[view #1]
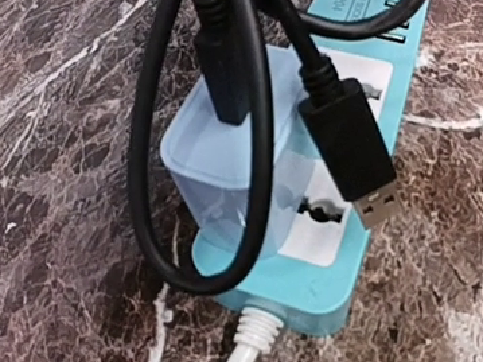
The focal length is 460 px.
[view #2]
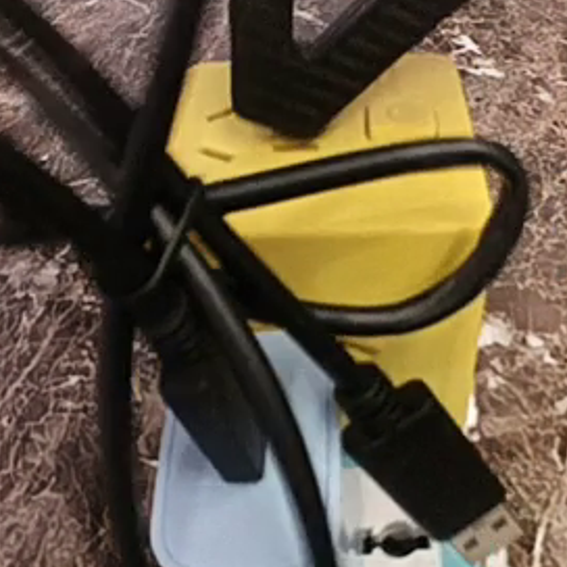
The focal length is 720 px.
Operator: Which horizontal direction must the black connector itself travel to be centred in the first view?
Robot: left
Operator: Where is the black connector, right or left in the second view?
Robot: right
